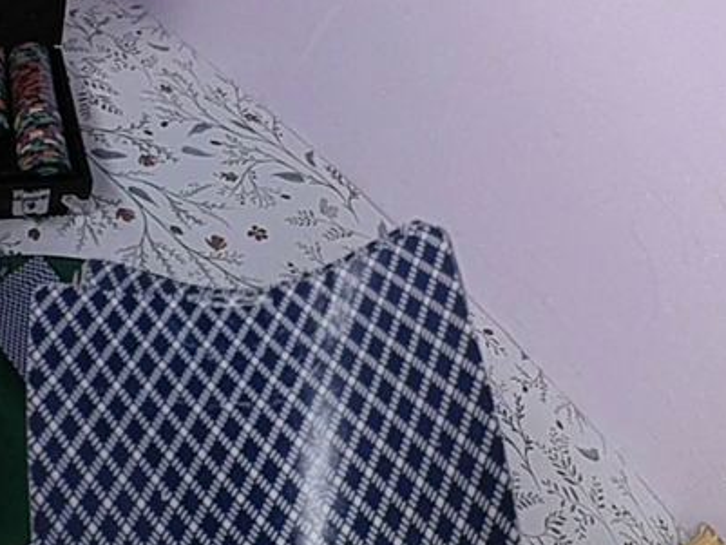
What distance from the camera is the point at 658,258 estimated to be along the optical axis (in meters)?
0.445

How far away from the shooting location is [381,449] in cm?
7.4

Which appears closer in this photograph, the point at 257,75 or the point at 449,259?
the point at 449,259

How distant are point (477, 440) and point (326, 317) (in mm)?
26

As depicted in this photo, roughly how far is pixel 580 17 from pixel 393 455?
0.441 metres

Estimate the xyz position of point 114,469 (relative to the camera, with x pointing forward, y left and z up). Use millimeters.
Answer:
(65, 29, -23)

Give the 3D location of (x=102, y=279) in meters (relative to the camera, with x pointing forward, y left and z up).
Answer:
(0.078, 0.035, -0.001)

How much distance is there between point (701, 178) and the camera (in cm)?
40.6

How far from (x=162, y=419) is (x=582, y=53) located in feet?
1.471

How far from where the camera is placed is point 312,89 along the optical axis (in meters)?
0.592

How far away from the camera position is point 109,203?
44.5 centimetres

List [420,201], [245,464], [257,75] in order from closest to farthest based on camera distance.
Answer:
[245,464], [420,201], [257,75]

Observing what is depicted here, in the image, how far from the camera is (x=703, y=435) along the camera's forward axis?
45.5 cm

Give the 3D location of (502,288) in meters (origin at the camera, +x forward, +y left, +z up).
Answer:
(0.540, -0.124, -0.013)

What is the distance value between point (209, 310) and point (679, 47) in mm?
428

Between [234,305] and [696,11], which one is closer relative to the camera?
[234,305]

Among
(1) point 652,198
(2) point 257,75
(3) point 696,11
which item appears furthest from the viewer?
(2) point 257,75

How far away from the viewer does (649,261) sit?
1.479ft

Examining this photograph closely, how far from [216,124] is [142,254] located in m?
0.201

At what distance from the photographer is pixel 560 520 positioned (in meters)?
0.429

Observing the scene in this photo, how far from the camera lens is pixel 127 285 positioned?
0.079 meters

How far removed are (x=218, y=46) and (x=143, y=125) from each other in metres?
0.172
